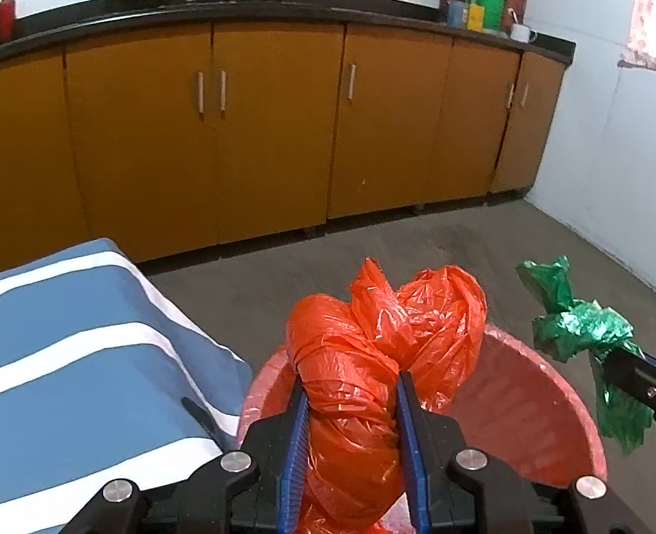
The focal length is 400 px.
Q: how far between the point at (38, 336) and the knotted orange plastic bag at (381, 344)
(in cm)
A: Close to 32.8 cm.
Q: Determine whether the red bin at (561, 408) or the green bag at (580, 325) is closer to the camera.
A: It looks like the green bag is nearer.
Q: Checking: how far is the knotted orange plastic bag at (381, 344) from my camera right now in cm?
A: Maybe 11.7 cm.
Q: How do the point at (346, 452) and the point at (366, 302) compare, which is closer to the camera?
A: The point at (346, 452) sits closer.
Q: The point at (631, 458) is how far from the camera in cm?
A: About 68.1 cm.
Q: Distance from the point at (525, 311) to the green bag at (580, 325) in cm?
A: The distance is about 109.6 cm.
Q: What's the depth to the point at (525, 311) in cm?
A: 113.5 cm from the camera.
